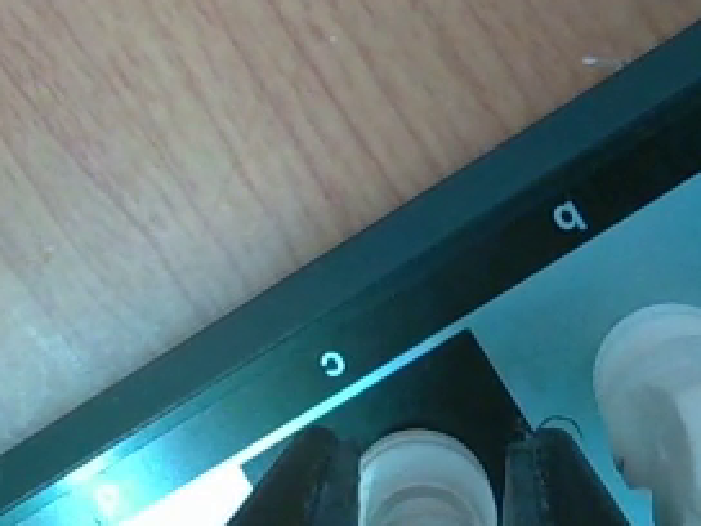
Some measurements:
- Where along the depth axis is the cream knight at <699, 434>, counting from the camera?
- About 7.7 cm from the camera.
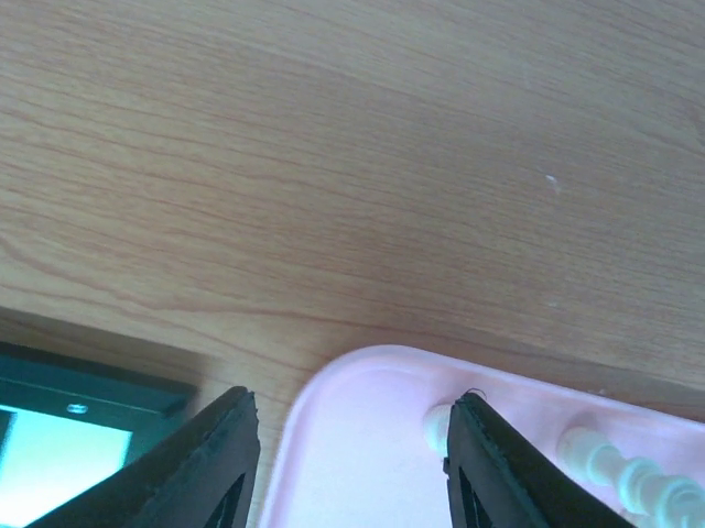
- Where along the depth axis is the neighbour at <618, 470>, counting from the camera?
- About 13.2 cm from the camera.
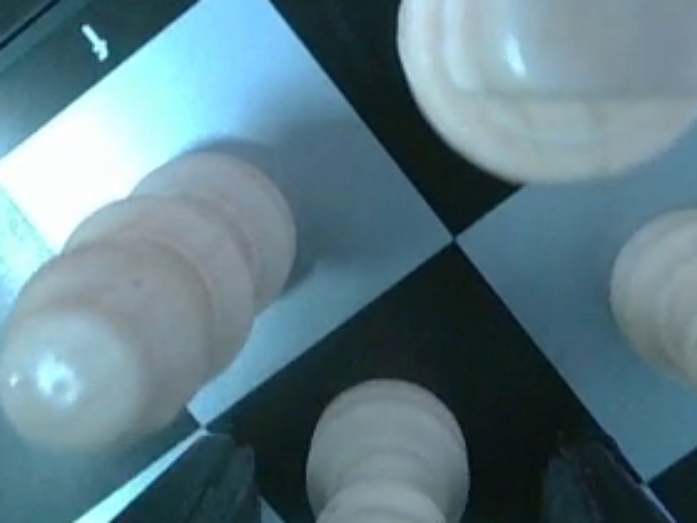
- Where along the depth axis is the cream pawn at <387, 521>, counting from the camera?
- About 7.6 cm from the camera.
